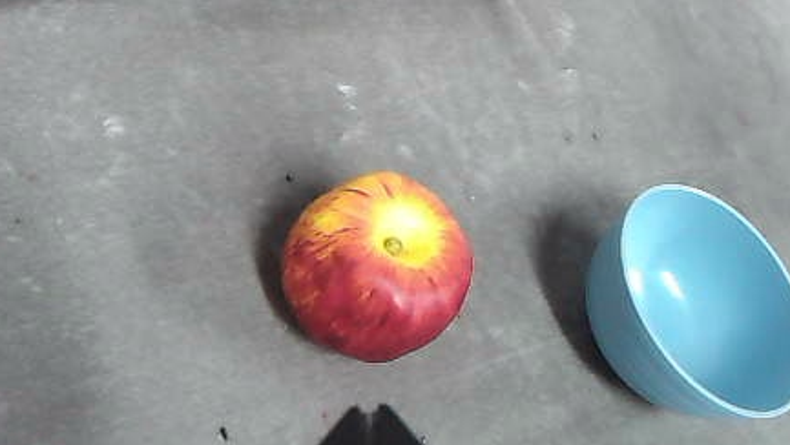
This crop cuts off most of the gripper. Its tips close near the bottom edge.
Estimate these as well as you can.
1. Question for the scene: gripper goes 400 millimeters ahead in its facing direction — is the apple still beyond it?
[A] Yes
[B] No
B
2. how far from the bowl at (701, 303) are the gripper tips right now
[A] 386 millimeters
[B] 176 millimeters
A
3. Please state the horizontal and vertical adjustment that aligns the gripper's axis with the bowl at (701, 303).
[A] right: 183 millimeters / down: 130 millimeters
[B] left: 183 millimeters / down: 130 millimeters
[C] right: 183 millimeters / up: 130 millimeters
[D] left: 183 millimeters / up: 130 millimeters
A
